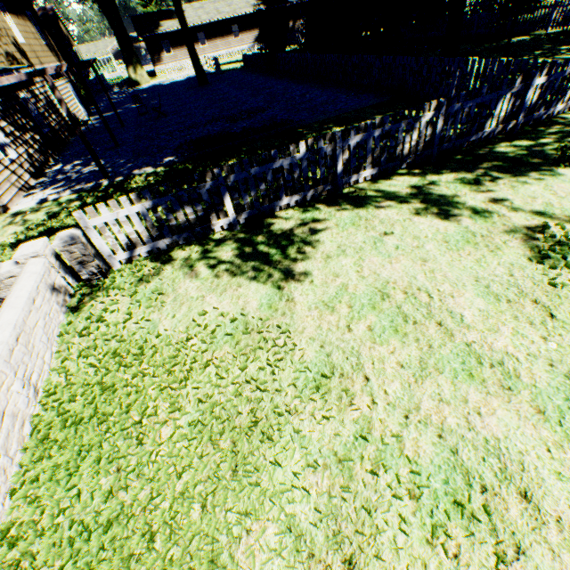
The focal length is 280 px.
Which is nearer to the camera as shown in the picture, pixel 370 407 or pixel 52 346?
pixel 370 407

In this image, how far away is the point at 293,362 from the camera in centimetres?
355

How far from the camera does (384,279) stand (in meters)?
4.33

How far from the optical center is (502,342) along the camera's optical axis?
10.8 feet

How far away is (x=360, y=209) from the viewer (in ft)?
19.3

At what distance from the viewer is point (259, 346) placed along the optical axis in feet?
12.3

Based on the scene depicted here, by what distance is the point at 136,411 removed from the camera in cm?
338

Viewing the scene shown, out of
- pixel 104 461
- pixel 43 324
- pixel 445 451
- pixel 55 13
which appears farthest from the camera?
pixel 55 13

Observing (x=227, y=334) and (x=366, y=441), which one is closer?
(x=366, y=441)

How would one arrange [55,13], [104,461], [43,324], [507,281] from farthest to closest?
[55,13]
[43,324]
[507,281]
[104,461]

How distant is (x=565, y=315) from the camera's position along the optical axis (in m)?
3.40

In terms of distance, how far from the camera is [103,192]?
9172mm

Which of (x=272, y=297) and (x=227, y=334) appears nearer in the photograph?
(x=227, y=334)

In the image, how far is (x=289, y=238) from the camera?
18.2ft

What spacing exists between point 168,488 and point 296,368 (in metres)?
1.72

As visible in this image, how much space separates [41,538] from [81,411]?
3.93ft

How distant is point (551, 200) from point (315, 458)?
5885 millimetres

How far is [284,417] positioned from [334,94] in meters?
15.3

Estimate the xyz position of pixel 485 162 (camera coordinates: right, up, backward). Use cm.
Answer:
(454, 277, -644)

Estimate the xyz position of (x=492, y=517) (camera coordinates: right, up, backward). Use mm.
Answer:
(1635, -1839, -2250)

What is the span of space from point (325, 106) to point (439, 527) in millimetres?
14173

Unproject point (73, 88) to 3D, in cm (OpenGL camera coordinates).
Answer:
(-1577, 1464, -2125)

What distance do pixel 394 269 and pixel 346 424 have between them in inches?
98.5
